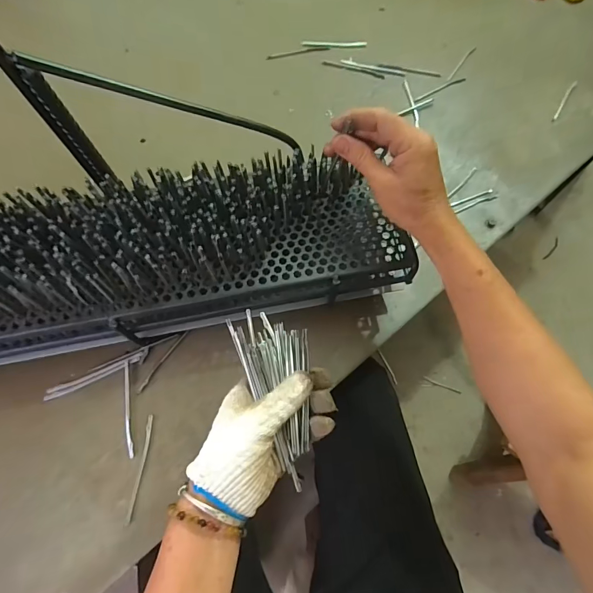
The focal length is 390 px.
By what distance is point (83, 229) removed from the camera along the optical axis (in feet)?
1.210

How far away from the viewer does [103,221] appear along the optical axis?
0.373m

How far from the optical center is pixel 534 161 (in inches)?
22.07

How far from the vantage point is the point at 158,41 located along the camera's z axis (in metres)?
0.676

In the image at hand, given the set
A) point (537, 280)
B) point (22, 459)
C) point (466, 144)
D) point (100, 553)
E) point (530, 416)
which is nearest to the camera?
point (530, 416)

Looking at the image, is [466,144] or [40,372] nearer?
[40,372]

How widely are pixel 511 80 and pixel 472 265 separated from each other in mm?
484

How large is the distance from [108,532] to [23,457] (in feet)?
0.407

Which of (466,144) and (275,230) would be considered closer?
(275,230)

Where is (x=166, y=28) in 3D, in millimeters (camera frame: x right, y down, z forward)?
(-215, -448, 697)

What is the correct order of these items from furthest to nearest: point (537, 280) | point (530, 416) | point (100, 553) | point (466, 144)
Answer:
point (537, 280), point (466, 144), point (100, 553), point (530, 416)

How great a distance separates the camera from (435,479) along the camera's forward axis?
2.932 feet

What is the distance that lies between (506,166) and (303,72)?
347 millimetres

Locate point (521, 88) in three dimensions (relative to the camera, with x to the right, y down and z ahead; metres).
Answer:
(0.362, -0.329, 0.617)

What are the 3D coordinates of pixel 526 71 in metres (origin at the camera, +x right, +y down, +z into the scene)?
(0.377, -0.362, 0.628)

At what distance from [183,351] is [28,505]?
0.213 m

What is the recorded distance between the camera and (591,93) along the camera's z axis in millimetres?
618

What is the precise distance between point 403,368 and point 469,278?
701 mm

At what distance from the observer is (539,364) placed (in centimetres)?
29.5

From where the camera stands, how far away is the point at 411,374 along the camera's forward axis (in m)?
0.977

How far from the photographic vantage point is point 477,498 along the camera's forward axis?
2.771ft

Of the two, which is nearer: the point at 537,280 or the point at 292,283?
the point at 292,283

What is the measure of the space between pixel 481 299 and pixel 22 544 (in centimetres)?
49.6
